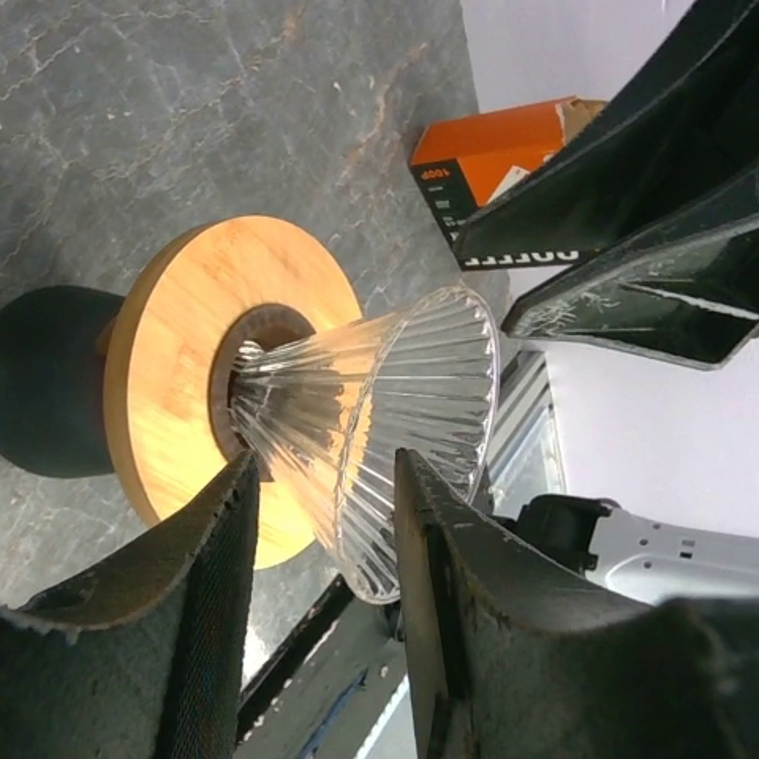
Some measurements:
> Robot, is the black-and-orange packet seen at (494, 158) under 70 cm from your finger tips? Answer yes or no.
yes
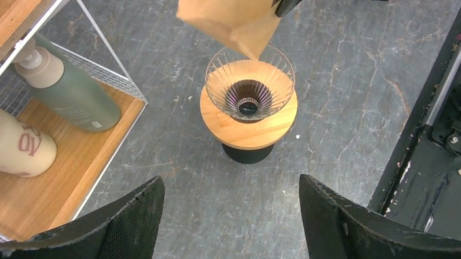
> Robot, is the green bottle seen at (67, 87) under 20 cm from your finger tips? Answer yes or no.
no
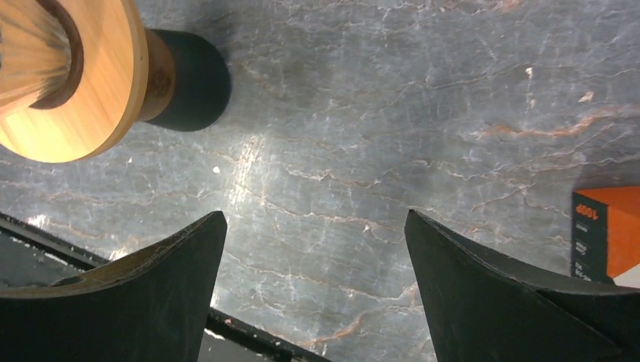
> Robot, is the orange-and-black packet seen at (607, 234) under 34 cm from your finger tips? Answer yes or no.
yes
